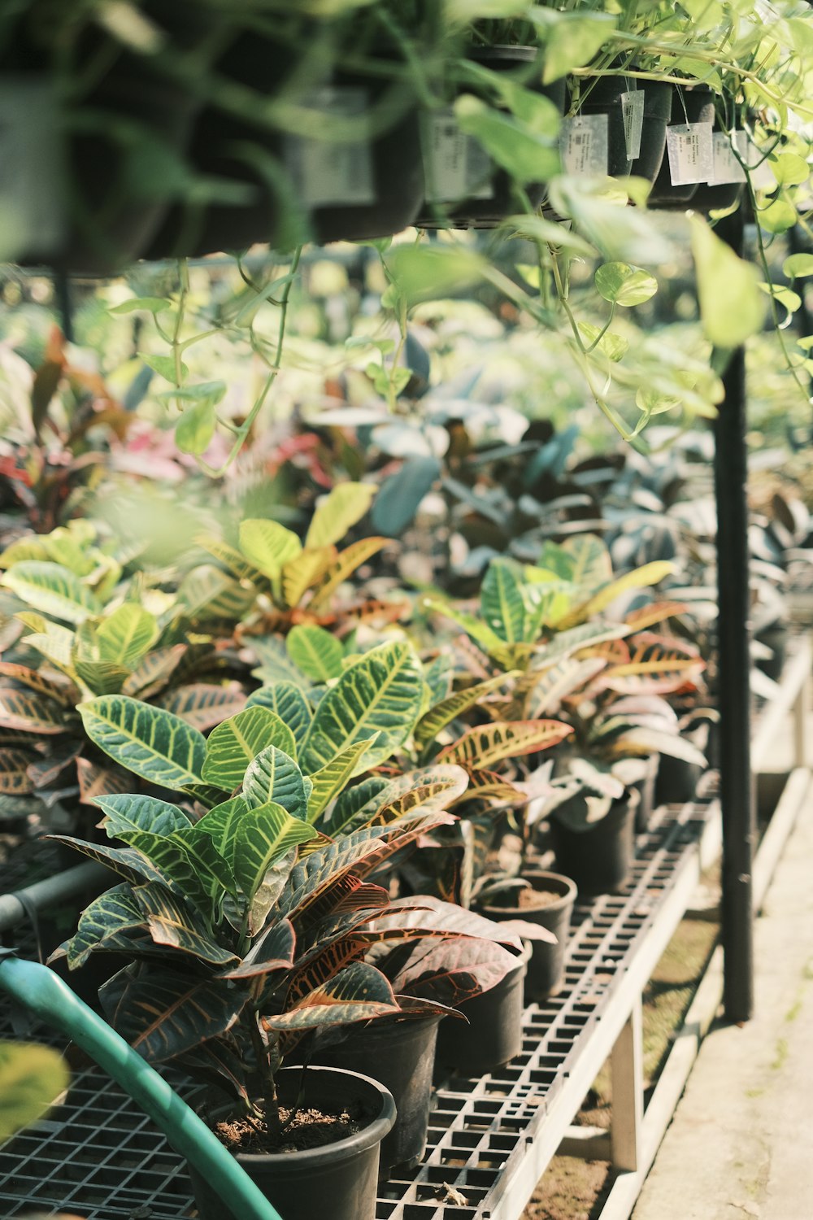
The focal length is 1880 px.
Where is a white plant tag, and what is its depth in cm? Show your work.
Pixel: (333, 156)
Opposite edges: (329, 205), (338, 85)
Span in pixels = sqrt((338 - 329)^2 + (205 - 85)^2) = 120 px
Real span ≈ 8.1 cm
Distance = focal length * real span / span in pixels = 1880 * 8.1 / 120 = 126.9 cm
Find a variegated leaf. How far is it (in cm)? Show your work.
Pixel: (172, 1012)
Opposite edges: (107, 1015), (243, 1008)
Span in pixels = sqrt((243 - 107)^2 + (1015 - 1008)^2) = 136 px
Real span ≈ 12.8 cm
Distance = focal length * real span / span in pixels = 1880 * 12.8 / 136 = 176.9 cm
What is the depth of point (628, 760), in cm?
280.8
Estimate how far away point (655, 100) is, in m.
1.778
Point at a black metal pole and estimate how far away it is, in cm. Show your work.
Pixel: (732, 673)
Opposite edges: (732, 215), (739, 1020)
Span in pixels = sqrt((739 - 732)^2 + (1020 - 215)^2) = 805 px
Real span ≈ 127.1 cm
Distance = focal length * real span / span in pixels = 1880 * 127.1 / 805 = 296.8 cm
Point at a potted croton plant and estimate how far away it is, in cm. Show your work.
Pixel: (278, 891)
Opposite edges: (278, 686), (283, 1213)
Span in pixels = sqrt((283 - 278)^2 + (1213 - 686)^2) = 527 px
Real span ≈ 53.1 cm
Distance = focal length * real span / span in pixels = 1880 * 53.1 / 527 = 189.4 cm
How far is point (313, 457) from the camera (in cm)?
389.1
